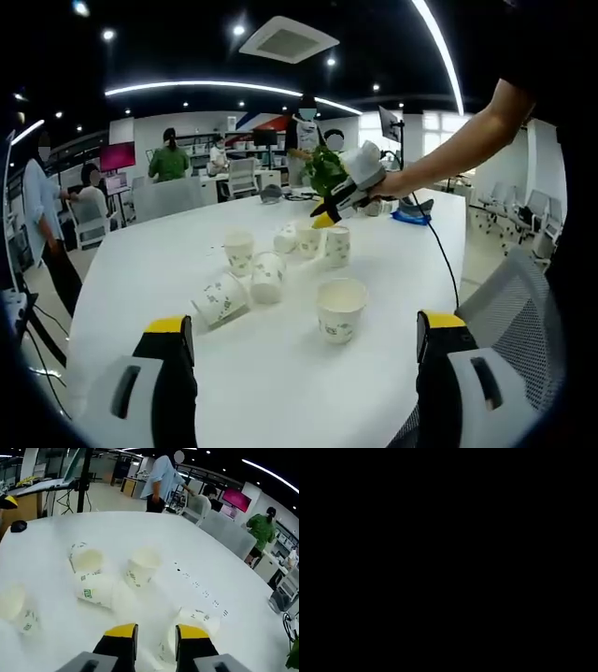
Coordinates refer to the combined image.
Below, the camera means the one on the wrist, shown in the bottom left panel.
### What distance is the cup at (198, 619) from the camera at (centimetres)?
Approximately 20.5 centimetres.

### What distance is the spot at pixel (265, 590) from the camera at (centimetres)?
Approximately 52.0 centimetres.

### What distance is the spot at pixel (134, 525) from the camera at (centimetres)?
Approximately 59.9 centimetres.

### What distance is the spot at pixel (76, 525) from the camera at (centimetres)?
Approximately 46.2 centimetres.

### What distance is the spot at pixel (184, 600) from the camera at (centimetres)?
Approximately 31.6 centimetres.

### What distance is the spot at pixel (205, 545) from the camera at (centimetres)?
Approximately 69.8 centimetres.

